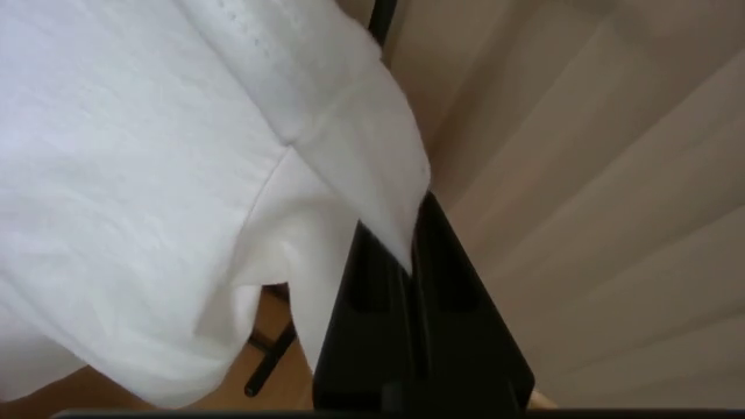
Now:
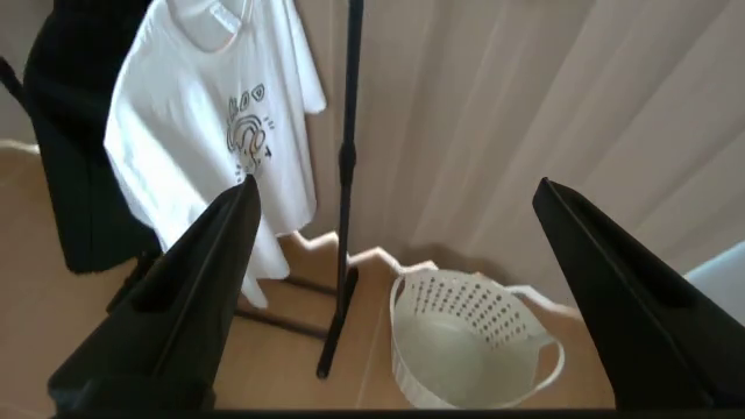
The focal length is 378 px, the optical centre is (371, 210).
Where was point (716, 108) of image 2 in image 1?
out of view
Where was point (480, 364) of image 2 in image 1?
out of view
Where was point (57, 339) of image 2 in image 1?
out of view
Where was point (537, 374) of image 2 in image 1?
out of view
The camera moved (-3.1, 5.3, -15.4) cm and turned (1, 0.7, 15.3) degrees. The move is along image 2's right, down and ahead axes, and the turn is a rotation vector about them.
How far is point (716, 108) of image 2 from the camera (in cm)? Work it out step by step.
Match in image 1: out of view, so can't triangulate
Depth by eye: about 68.6 cm
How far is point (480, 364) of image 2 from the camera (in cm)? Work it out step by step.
Match in image 1: out of view, so can't triangulate
Depth by eye: about 119.6 cm
